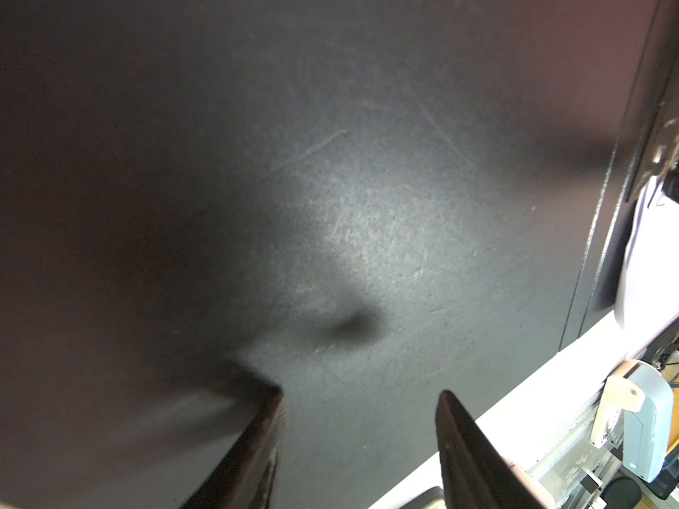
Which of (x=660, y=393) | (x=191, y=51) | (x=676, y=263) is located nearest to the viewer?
(x=191, y=51)

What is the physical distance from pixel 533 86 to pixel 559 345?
183 mm

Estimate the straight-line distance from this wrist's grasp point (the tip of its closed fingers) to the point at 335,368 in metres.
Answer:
0.015

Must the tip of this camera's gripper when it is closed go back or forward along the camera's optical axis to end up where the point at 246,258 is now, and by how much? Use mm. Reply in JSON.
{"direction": "back", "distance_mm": 25}

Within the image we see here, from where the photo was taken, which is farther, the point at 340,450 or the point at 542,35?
the point at 340,450

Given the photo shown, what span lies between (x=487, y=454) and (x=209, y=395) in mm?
74

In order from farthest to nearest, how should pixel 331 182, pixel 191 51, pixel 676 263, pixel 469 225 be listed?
pixel 676 263, pixel 469 225, pixel 331 182, pixel 191 51

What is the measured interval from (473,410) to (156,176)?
19.7 centimetres

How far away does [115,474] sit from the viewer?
81 mm

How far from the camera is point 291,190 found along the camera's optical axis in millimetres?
68

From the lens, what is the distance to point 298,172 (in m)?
0.067

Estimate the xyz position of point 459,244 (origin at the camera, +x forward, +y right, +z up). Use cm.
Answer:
(10.1, 4.4, 0.4)

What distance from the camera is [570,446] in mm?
382

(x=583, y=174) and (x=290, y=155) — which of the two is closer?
(x=290, y=155)

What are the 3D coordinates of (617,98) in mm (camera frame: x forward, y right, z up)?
(105, 110, 58)

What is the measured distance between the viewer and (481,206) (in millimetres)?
98

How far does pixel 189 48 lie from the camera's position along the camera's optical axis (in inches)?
1.97

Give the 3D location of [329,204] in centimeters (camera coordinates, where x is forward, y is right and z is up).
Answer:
(7.3, -0.2, 1.2)

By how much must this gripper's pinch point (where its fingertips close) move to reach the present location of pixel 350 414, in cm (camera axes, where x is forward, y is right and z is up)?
(2.2, 0.0, -1.1)

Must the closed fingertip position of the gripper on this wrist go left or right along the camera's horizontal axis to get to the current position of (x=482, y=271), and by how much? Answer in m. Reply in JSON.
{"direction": "right", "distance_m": 0.055}

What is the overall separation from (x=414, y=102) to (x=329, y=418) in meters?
0.106

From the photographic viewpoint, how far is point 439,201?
3.48 inches

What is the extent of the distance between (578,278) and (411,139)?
15.5 centimetres

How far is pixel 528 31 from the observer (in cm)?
7.6

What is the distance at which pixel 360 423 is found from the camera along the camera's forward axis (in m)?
0.122

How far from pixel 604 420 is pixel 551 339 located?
0.316 meters

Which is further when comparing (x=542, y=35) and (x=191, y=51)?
(x=542, y=35)
